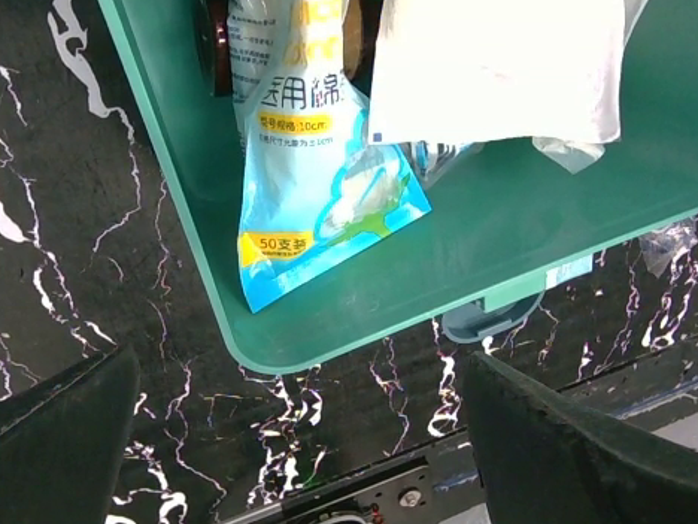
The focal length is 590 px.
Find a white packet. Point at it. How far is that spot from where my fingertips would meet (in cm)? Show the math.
Where the fingertips would meet: pixel (296, 361), depth ≈ 14.9 cm
White packet: pixel (494, 14), depth ≈ 19.1 cm
Ahead = object depth − fingertip depth = 19.1 − 14.9 = 4.2 cm
Right of the fingertips ≈ 6.5 cm
Down from the fingertips ≈ -10.8 cm
Straight-line distance = √(ahead² + right² + down²) = √(4.2² + 6.5² + (-10.8)²) = 13.3 cm
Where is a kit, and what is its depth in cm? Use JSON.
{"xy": [287, 344], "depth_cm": 21.2}
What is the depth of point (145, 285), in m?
0.312
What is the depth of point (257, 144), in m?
0.199
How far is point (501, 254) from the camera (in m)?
0.229
